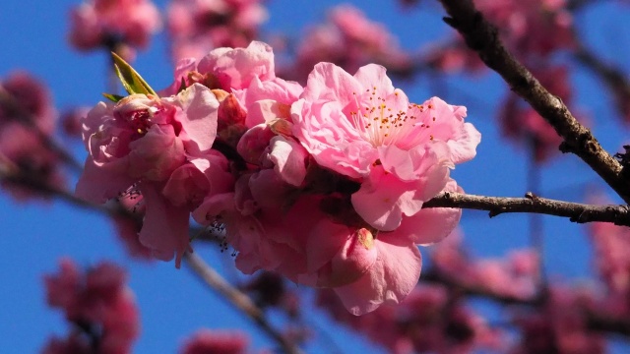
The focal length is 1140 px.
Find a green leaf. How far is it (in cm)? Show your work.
Pixel: (131, 78)
Opposite edges: (111, 52), (156, 95)
Size in the image = sqrt((156 - 111)^2 + (95 - 52)^2) = 62 px
True size ≈ 1.6 cm
Distance from the camera = focal length * true size / size in the image = 1140 * 1.6 / 62 = 29.4 cm
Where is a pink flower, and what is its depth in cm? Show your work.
Pixel: (380, 140)
Opposite edges: (303, 92), (447, 179)
Size in the image = sqrt((447 - 303)^2 + (179 - 92)^2) = 168 px
True size ≈ 4.0 cm
Distance from the camera = focal length * true size / size in the image = 1140 * 4.0 / 168 = 27.1 cm
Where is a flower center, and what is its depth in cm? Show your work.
Pixel: (380, 119)
Opposite edges: (352, 93), (406, 134)
Size in the image = sqrt((406 - 352)^2 + (134 - 93)^2) = 68 px
True size ≈ 1.7 cm
Distance from the camera = focal length * true size / size in the image = 1140 * 1.7 / 68 = 28.5 cm
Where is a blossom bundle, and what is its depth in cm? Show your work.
Pixel: (286, 169)
Opposite edges: (83, 128), (458, 210)
Size in the image = sqrt((458 - 83)^2 + (210 - 128)^2) = 384 px
True size ≈ 9.2 cm
Distance from the camera = focal length * true size / size in the image = 1140 * 9.2 / 384 = 27.3 cm
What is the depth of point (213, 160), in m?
0.269
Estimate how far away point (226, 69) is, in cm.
29.7
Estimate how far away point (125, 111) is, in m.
0.273
